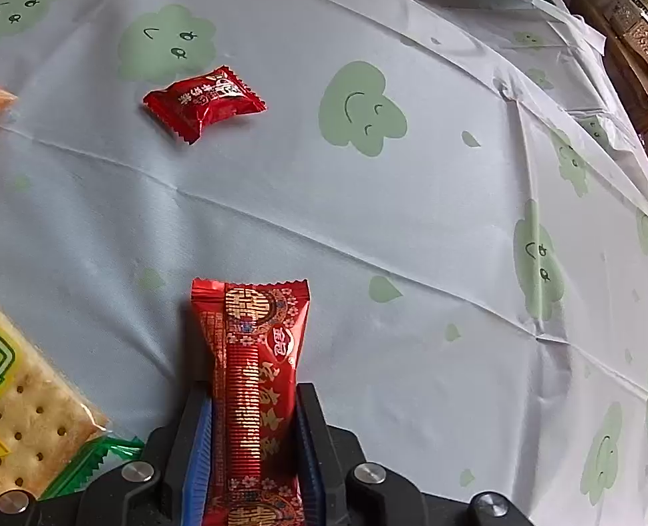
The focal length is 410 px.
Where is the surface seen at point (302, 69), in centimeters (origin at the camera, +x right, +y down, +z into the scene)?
(-0.8, -9.5, 18.7)

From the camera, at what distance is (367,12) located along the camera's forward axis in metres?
0.232

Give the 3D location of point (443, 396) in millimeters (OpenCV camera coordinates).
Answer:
(48, 51, 151)

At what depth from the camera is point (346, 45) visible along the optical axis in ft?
0.686

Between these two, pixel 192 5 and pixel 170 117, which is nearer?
pixel 170 117

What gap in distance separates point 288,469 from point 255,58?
6.87 inches

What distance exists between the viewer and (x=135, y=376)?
109mm

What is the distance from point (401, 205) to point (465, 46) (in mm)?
182

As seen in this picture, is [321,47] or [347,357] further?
[321,47]

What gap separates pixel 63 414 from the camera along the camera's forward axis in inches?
3.21

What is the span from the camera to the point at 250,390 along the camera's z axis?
10.8 cm

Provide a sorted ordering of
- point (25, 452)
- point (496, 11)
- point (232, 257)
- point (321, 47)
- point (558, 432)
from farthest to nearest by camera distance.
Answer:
point (496, 11) → point (321, 47) → point (558, 432) → point (232, 257) → point (25, 452)

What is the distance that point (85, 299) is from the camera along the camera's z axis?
4.38 inches

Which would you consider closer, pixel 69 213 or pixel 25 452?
pixel 25 452

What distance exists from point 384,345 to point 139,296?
0.087m

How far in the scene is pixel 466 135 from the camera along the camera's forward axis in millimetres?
218

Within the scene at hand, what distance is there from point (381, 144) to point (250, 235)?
0.083 metres

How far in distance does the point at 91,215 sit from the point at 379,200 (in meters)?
0.114

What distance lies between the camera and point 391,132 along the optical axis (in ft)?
0.634

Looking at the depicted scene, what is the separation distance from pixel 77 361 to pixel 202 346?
0.040 metres

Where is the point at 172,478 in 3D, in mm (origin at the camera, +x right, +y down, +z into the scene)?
(-29, 44, 71)

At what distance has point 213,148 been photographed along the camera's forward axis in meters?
0.150

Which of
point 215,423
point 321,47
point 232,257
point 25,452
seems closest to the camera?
point 25,452
